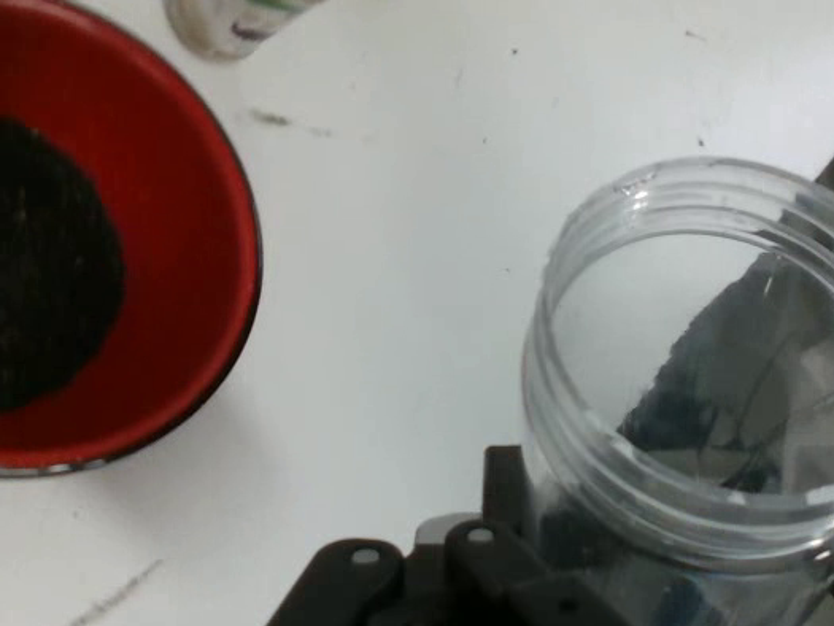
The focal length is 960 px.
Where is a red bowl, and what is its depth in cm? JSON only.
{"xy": [191, 255], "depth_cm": 35.8}
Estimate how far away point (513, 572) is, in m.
0.13
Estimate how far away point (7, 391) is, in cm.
33.0
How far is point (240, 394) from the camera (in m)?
0.41
